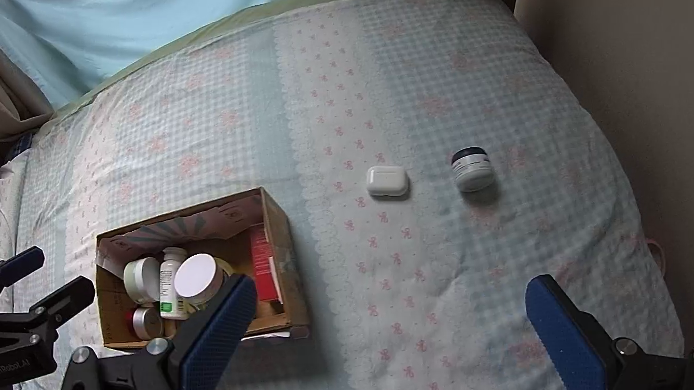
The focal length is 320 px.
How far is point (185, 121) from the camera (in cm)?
51.2
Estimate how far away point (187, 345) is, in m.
0.067
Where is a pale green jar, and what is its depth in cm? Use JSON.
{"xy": [138, 278], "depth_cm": 33.4}
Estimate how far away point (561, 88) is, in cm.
53.2
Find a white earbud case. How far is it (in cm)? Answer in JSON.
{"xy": [388, 182], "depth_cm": 44.1}
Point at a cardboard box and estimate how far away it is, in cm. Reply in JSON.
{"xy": [282, 265], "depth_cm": 34.0}
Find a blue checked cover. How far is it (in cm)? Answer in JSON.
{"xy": [439, 298], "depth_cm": 39.3}
